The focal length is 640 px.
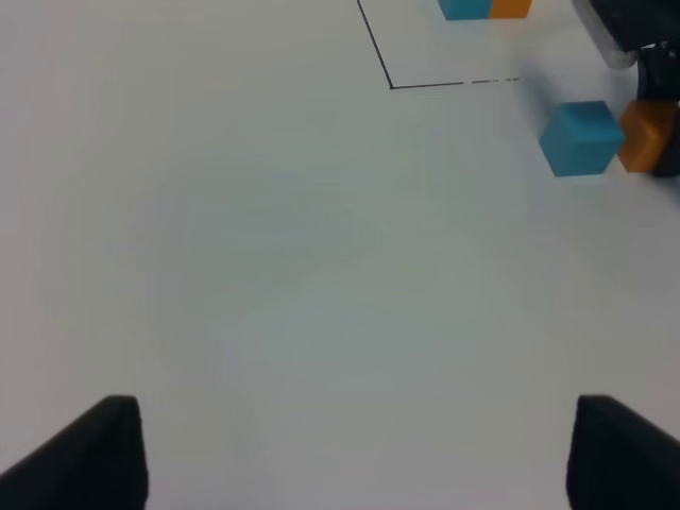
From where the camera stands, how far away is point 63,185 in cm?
42.8

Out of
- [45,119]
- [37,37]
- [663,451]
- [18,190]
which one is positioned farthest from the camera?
[37,37]

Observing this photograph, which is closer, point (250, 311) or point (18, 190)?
point (250, 311)

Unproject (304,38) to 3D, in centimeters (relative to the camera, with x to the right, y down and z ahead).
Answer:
(-3.5, -18.5, 54.4)

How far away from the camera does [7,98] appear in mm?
471

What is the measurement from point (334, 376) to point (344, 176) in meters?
0.156

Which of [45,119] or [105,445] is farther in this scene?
[45,119]

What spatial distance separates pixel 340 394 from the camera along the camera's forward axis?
0.360 m

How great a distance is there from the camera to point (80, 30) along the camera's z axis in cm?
52.3

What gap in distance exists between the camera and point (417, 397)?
0.364m

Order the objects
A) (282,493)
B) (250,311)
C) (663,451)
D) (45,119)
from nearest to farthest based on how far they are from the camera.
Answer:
(663,451) < (282,493) < (250,311) < (45,119)

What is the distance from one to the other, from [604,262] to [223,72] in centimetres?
31.7

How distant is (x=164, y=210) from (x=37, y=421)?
152 mm

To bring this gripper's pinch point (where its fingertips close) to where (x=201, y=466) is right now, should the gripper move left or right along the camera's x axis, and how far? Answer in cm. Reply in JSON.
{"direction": "left", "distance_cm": 7.6}

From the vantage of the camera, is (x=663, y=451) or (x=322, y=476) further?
(x=322, y=476)

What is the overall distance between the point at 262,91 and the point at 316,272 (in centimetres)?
17.4

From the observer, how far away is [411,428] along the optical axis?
0.352 metres

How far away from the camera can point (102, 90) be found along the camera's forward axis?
48.5cm

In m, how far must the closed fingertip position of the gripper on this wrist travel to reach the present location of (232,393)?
0.243

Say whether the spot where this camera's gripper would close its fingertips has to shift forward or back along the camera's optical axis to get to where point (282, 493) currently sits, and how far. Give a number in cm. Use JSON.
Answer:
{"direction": "forward", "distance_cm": 20.1}

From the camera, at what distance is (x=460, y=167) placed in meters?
0.475

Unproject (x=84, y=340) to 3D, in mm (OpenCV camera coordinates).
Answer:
(-146, 46, 363)

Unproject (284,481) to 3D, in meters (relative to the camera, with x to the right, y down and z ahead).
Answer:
(-0.031, 0.113, 0.328)

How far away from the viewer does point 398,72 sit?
53.1cm

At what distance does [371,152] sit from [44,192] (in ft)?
0.735

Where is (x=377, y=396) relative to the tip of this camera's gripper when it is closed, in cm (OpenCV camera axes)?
(1.4, 4.7, 23.8)

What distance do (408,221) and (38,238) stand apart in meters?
0.236
